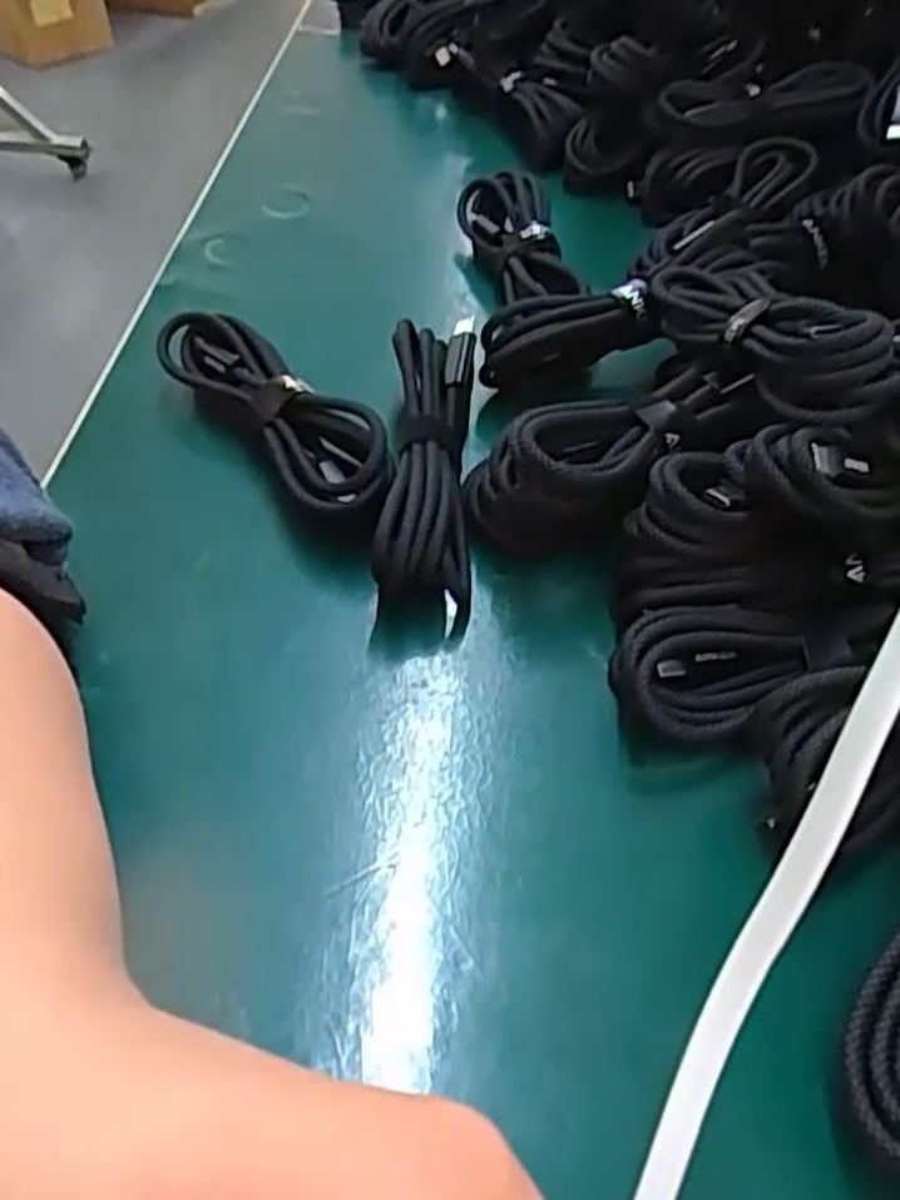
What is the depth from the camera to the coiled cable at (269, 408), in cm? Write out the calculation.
Edge pixels: (172, 316), (374, 518)
True span across the view ≈ 9.2 cm
Apparent span = √((374 − 172)² + (518 − 316)²) = 286 px
Focal length ≈ 920 px
Depth = focal length × true span / apparent span = 920 × 9.2 / 286 = 29.6 cm
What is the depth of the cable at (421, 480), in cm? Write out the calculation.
Edge pixels: (454, 334), (450, 642)
True span across the view ≈ 9.5 cm
Apparent span = √((454 − 450)² + (642 − 334)²) = 308 px
Depth = focal length × true span / apparent span = 920 × 9.5 / 308 = 28.4 cm
